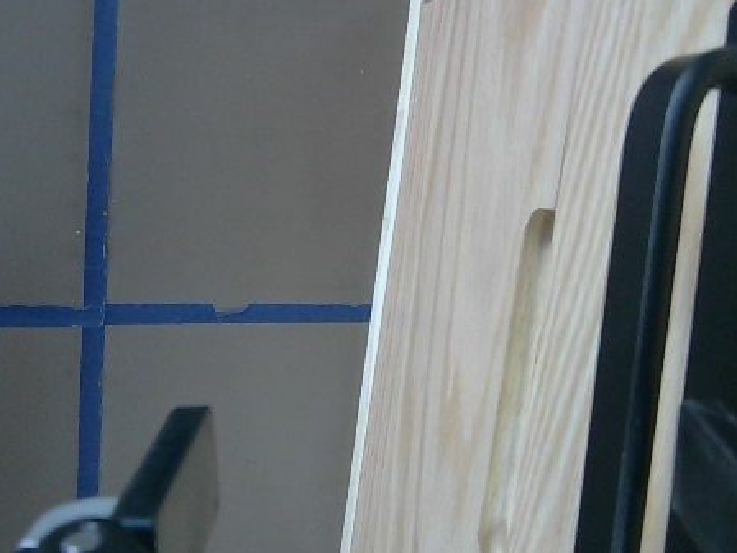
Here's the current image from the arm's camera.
I need the actual distance from point column 112, row 196 to the handle bar at column 637, row 347, not the on-screen one. (Unit: cm) Round it.
27

Is the handle bar at column 637, row 347 less than 30 centimetres away from where the picture was taken?
yes

So how far away from us is point column 716, row 230 in this picture? (Unit: cm) Round it.
16

